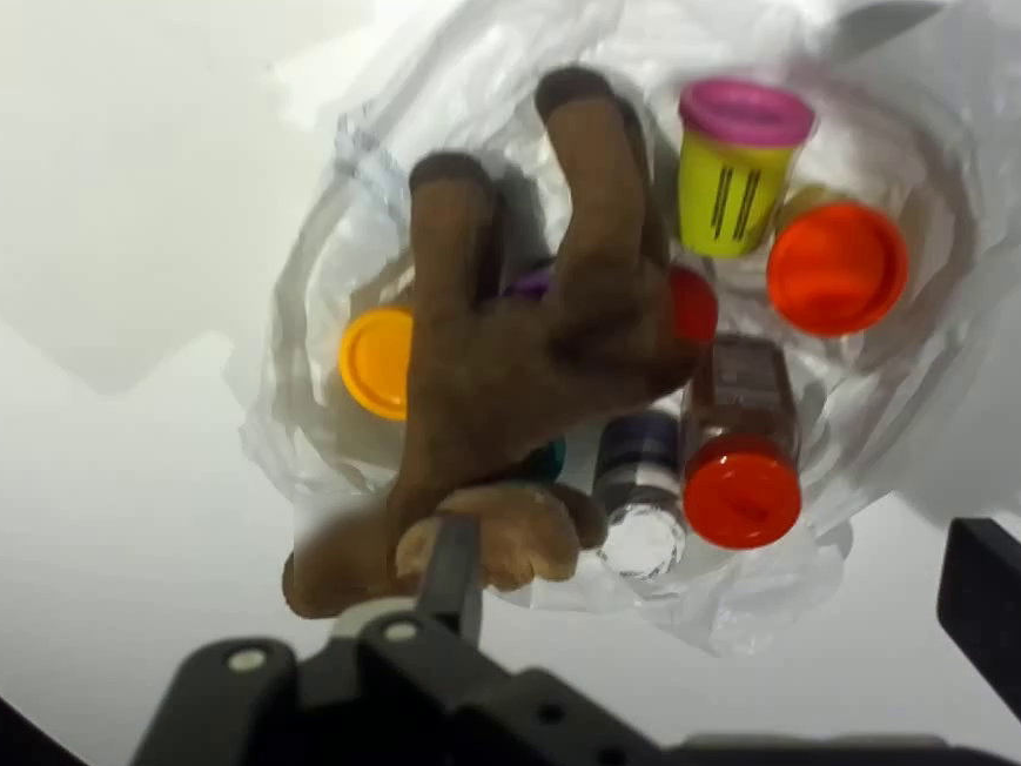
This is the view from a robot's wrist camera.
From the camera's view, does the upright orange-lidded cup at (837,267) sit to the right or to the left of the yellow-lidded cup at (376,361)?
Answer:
right
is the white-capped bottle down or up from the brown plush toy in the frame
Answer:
down
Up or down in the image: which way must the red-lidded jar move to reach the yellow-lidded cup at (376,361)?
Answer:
up
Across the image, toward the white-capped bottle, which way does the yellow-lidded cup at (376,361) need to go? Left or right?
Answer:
right
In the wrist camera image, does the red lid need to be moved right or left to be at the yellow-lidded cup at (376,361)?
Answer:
left
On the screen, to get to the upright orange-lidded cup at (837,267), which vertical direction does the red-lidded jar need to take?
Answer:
up
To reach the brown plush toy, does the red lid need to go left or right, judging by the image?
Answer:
left
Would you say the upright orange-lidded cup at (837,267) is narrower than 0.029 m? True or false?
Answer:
False.
